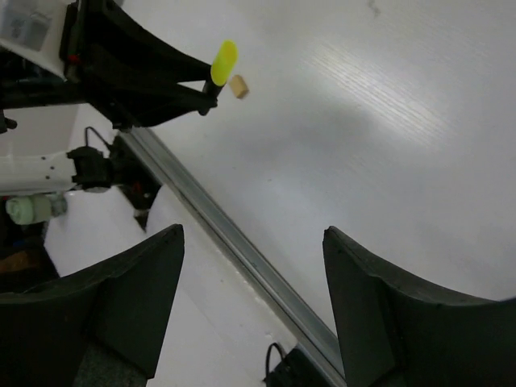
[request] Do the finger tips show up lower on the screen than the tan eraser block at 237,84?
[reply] Yes.
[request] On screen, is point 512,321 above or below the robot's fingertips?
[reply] In the image, point 512,321 is below the robot's fingertips.
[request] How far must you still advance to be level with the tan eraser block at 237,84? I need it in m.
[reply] 0.387 m more.
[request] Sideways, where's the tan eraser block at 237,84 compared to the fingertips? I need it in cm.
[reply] 4.2 cm to the left to line up with the tan eraser block at 237,84.
